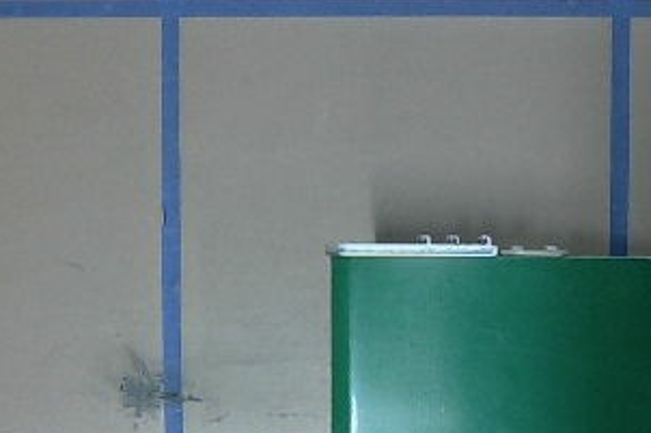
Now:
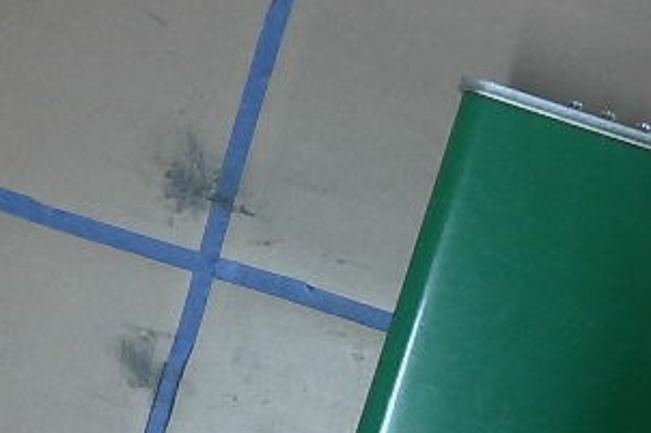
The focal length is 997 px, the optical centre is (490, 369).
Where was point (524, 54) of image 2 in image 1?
[382, 199]
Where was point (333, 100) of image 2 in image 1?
[237, 286]
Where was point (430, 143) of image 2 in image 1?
[327, 296]
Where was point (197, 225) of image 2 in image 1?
[157, 422]
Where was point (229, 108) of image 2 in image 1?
[155, 319]
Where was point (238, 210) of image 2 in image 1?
[187, 399]
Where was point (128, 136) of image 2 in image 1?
[80, 368]
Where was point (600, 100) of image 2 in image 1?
[454, 217]
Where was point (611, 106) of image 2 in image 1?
[465, 220]
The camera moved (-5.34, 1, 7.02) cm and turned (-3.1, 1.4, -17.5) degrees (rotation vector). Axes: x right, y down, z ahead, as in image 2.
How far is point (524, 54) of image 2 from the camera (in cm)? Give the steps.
Match in image 1: (382, 199)
Lens distortion: small
Without the rotation = (382, 199) rotated by (3.1, -1.4, 17.5) degrees = (421, 114)
Parallax in x = 421 - 524 = -103 px
Pixels from centre = 421 - 490 = -69 px
Depth = (focal length * move right - pixels from centre * move ahead) / parallax = (997 * (-5.34) - (-69) * 7.02) / (-103) = (-5323.98 - (-484.38)) / (-103) = -4839.6 / (-103) = 47.0 cm
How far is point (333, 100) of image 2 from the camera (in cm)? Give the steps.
Match in image 1: (237, 286)
Lens distortion: small
Without the rotation = (237, 286) rotated by (3.1, -1.4, 17.5) degrees = (255, 154)
Parallax in x = 255 - 333 = -78 px
Pixels from centre = 255 - 490 = -235 px
Depth = (focal length * move right - pixels from centre * move ahead) / parallax = (997 * (-5.34) - (-235) * 7.02) / (-78) = (-5323.98 - (-1649.7)) / (-78) = -3674.28 / (-78) = 47.1 cm
